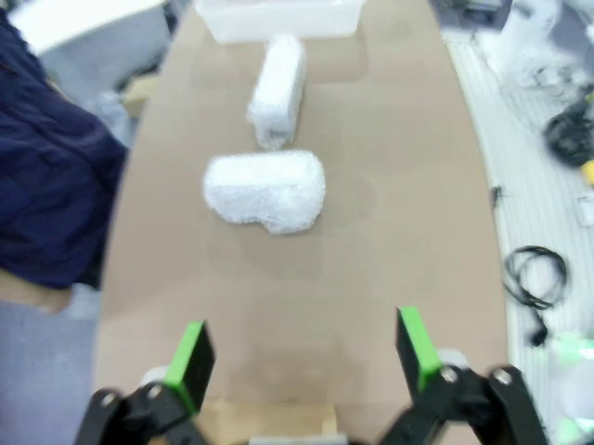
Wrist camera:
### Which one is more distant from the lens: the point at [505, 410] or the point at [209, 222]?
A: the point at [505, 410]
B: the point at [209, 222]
B

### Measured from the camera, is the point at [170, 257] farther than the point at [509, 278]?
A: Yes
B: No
B

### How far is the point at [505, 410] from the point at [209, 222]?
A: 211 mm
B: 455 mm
B

